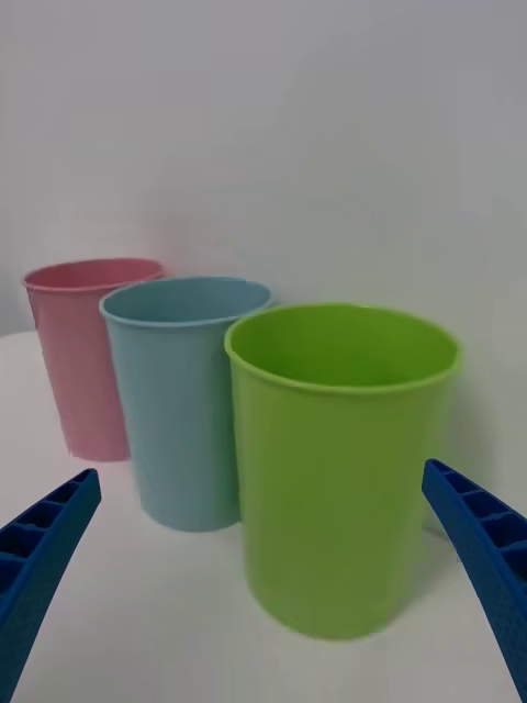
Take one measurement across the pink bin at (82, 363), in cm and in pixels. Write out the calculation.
Physical size ≈ 23.1 cm
Edge pixels: (63, 432), (97, 260)
Apparent size = √((97 − 63)² + (432 − 260)²) = 175 px
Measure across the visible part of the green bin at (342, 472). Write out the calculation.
Physical size ≈ 26.8 cm
Edge pixels: (286, 626), (351, 305)
Apparent size = √((351 − 286)² + (626 − 305)²) = 328 px
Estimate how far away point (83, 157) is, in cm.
61.2
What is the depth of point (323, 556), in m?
0.297
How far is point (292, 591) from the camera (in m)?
0.322
